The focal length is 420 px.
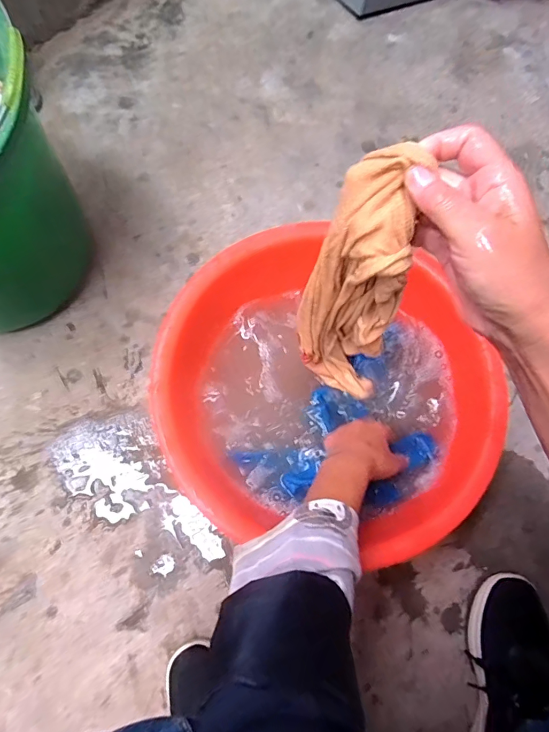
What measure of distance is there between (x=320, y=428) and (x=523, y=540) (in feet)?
1.08

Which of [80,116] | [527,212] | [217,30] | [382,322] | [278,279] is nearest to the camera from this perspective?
[527,212]

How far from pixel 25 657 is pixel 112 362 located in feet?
1.25

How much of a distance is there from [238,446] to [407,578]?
11.22 inches

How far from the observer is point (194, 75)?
31.69 inches

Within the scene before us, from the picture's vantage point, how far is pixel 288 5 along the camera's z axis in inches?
35.02

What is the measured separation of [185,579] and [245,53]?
0.93m

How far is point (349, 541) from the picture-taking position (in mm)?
336

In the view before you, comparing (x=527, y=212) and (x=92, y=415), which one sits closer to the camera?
(x=527, y=212)

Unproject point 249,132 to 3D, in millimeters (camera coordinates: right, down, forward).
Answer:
(-45, -426, 770)

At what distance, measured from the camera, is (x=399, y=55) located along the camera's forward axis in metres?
0.85

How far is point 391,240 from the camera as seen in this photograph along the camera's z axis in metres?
0.28

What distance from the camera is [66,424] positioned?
1.963 ft

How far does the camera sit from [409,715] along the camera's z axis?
0.51 meters

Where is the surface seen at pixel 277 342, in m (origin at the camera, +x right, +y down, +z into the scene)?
(0.004, -0.033, 0.599)

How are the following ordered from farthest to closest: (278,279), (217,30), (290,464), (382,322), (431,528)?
(217,30), (278,279), (290,464), (431,528), (382,322)

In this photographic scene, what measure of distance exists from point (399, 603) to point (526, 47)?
41.92 inches

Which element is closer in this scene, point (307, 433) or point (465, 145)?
point (465, 145)

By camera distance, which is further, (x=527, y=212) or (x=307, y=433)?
(x=307, y=433)

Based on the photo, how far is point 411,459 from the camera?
1.748 feet

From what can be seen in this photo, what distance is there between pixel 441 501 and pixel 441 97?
773 millimetres

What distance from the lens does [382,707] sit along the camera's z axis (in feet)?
1.69

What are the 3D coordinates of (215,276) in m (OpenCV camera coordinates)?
(-0.075, -0.115, 0.539)
